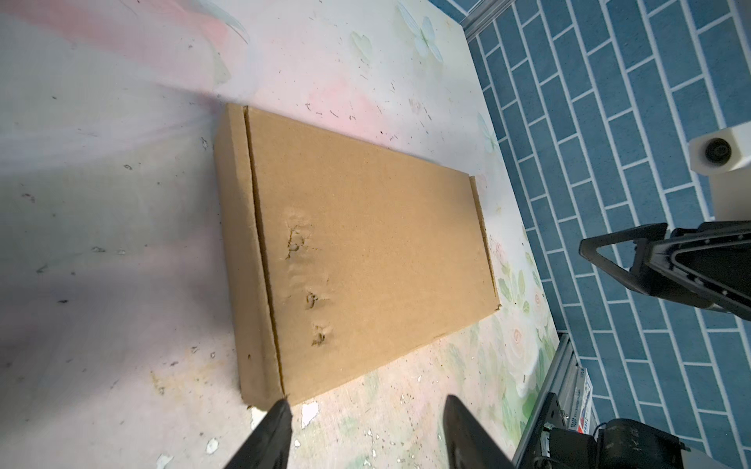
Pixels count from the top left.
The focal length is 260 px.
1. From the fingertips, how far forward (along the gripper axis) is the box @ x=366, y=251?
11.3 centimeters
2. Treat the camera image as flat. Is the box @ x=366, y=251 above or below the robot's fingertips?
above
